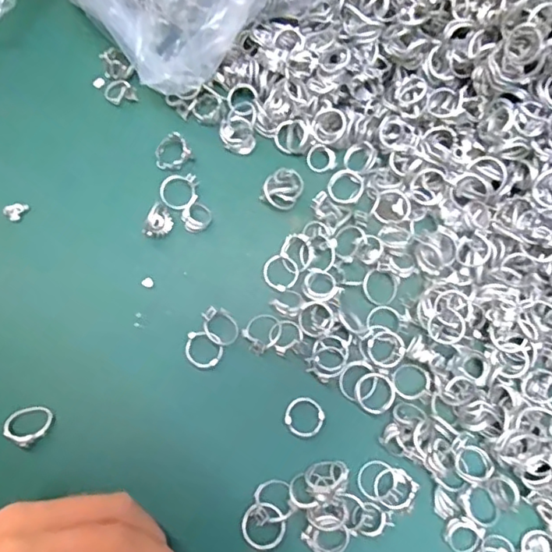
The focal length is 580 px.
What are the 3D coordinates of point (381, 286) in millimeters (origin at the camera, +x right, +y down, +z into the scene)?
(62, 6, 343)

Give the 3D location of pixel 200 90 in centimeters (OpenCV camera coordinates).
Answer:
(-4.9, -12.0, 37.6)

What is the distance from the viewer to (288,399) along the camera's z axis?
31.7 cm

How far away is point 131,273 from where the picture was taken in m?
0.338

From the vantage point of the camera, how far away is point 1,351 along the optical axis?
1.052ft

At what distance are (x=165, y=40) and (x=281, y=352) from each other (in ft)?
0.709

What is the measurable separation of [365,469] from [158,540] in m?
0.112

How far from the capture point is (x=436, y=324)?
1.082 feet

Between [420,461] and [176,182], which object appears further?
[176,182]

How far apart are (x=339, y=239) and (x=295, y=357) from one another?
7.9 cm

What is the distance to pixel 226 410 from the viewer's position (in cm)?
31.6

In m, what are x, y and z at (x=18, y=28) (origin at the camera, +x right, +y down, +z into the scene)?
(-0.176, -0.169, 0.397)

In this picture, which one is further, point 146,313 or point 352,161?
point 352,161

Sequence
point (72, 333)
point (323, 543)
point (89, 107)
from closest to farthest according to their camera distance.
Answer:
point (323, 543) → point (72, 333) → point (89, 107)

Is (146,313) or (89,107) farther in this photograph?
(89,107)

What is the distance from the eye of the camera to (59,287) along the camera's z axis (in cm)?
33.3

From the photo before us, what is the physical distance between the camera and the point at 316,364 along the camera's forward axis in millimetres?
320

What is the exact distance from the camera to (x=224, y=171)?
366 millimetres

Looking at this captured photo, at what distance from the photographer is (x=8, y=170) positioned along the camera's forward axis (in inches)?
13.99

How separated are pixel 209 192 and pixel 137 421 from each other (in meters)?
0.142

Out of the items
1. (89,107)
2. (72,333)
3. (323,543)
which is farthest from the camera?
(89,107)

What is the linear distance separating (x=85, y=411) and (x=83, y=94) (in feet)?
0.668

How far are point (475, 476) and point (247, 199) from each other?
0.665 ft
